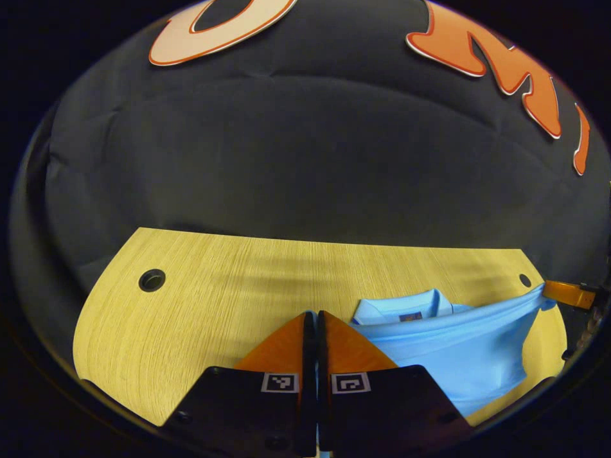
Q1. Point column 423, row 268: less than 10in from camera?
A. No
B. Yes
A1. A

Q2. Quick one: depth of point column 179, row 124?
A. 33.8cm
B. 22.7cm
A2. B

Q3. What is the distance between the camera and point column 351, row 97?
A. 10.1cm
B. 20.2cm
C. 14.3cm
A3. B

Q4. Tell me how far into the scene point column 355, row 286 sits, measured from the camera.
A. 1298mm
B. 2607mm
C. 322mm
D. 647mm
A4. C

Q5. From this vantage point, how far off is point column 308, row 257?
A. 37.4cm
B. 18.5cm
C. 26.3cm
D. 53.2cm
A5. A

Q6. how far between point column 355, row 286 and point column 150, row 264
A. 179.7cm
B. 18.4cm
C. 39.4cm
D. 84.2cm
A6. C

